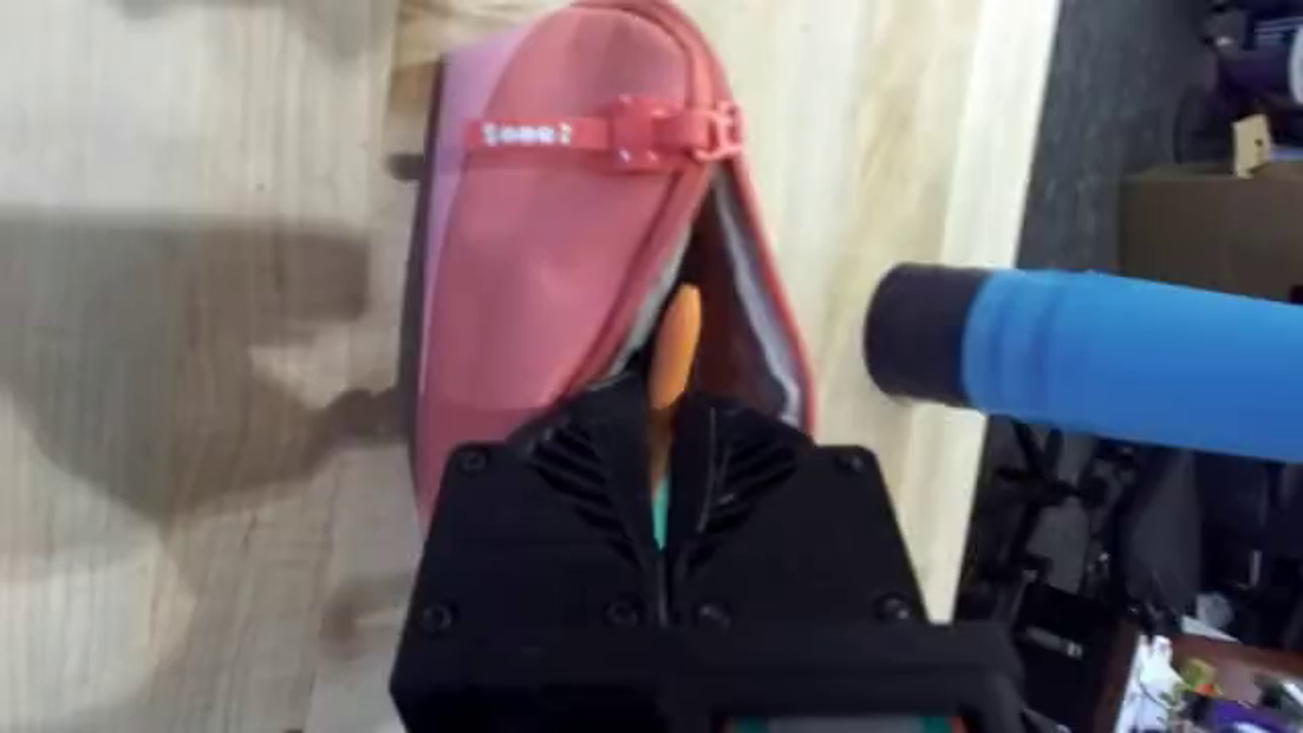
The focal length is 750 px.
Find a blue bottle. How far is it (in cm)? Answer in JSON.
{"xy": [1141, 365], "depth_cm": 30.0}
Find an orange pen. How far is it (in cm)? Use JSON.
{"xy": [676, 367], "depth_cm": 20.3}
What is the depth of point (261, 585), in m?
0.23
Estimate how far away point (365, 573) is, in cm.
24.4
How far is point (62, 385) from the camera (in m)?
0.19
